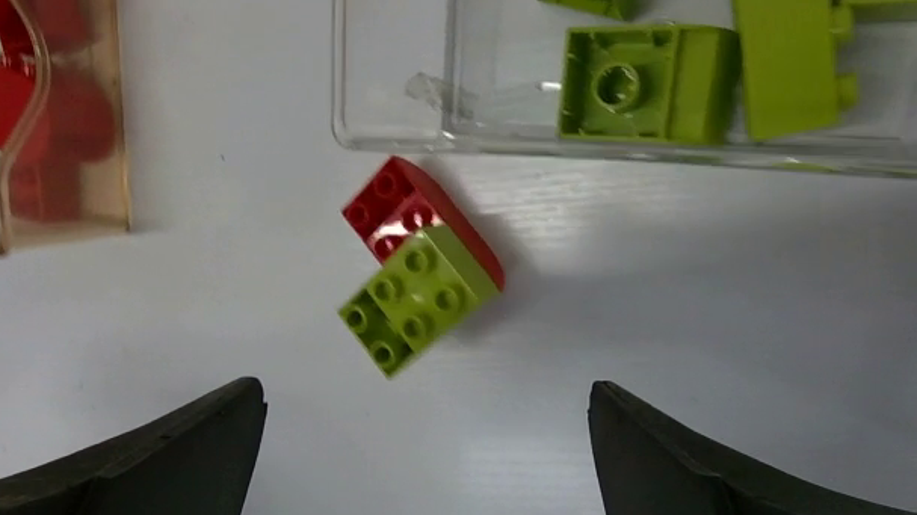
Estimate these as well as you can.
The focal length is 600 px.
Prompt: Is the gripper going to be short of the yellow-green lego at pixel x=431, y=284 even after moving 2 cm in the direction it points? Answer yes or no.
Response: yes

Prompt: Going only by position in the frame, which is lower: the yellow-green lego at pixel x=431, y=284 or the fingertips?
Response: the fingertips

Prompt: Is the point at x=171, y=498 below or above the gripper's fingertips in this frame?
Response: below

